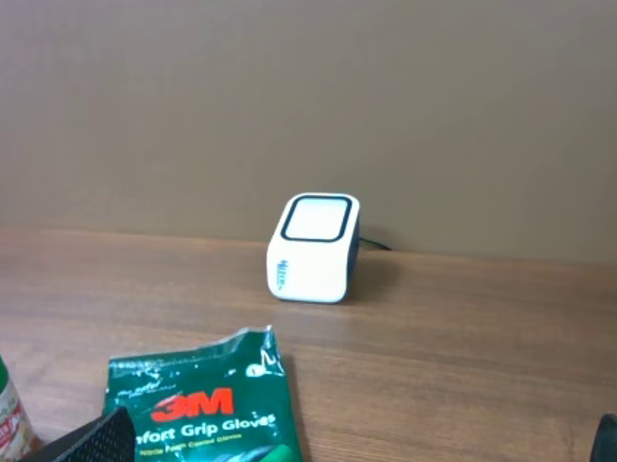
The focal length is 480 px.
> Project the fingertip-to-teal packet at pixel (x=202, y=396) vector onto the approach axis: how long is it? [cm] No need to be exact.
21
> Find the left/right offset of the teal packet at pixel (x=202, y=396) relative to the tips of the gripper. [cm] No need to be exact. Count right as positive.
-12
